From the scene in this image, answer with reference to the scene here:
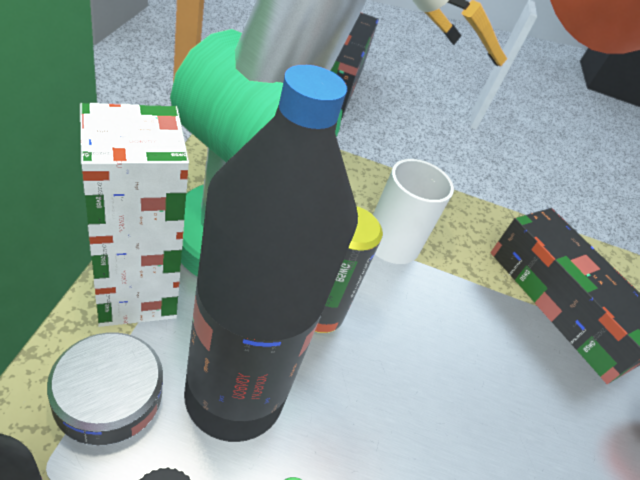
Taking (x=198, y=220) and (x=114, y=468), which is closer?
(x=114, y=468)

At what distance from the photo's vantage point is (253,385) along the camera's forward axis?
0.371m

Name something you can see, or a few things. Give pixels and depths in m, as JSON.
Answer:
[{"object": "can", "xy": [105, 388], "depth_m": 0.408}, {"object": "bottle", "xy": [269, 260], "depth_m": 0.276}]

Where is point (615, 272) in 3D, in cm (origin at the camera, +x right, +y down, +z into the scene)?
(33.8, 3.7, 60.8)

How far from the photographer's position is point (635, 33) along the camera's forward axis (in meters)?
0.306

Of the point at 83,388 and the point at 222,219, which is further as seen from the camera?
the point at 83,388

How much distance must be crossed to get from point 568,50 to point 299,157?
3918mm

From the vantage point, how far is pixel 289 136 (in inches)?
10.08

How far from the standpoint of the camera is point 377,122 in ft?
7.820

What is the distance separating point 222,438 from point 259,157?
0.882ft

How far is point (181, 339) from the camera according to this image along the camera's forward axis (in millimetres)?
492

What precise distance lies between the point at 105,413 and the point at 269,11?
12.87 inches

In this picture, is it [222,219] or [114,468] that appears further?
[114,468]

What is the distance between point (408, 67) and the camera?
9.291 ft

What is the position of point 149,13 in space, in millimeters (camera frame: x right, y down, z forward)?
(-824, -1095, 2567)

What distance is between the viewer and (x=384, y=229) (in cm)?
60.1

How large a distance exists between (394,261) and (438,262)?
0.205 feet

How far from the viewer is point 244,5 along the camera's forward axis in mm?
2872
